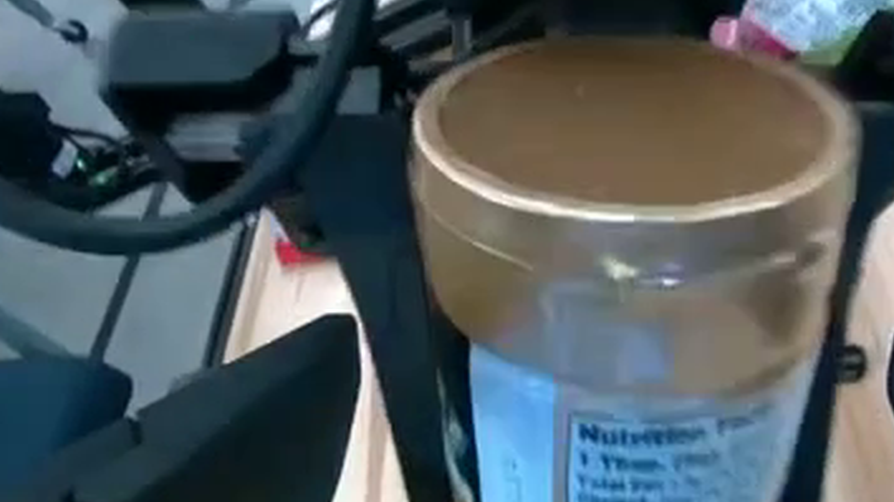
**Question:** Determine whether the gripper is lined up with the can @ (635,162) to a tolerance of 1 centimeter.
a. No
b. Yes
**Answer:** a

